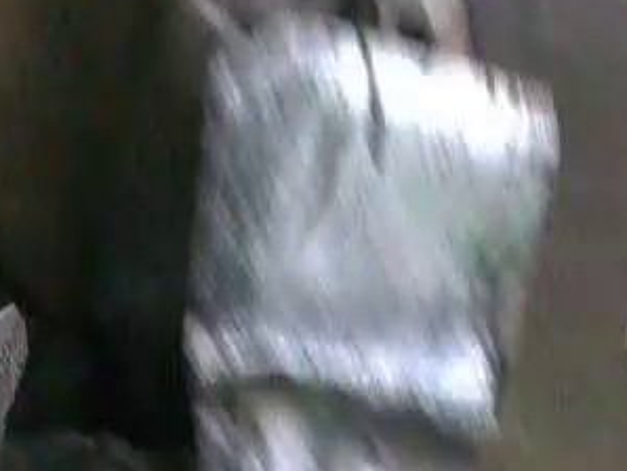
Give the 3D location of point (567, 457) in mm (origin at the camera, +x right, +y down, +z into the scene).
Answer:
(82, 55, 228)

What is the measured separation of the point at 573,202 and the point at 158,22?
0.397ft

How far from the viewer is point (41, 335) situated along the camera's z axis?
19.6cm

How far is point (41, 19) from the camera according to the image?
0.580 ft

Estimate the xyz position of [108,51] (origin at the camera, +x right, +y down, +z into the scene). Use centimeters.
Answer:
(-5.5, -3.7, 18.2)

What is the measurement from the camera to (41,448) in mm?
200

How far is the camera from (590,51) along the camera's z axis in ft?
0.634

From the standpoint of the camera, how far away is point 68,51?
0.180 metres

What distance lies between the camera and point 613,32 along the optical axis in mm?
193

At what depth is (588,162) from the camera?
0.200m

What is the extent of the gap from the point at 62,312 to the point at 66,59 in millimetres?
55

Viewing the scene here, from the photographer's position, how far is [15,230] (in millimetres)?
189

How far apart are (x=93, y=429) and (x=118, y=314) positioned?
0.100 ft

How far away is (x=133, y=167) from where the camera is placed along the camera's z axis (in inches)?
7.50

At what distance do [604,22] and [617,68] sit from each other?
10 millimetres

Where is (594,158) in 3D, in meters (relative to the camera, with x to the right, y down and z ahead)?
(0.077, -0.015, 0.200)
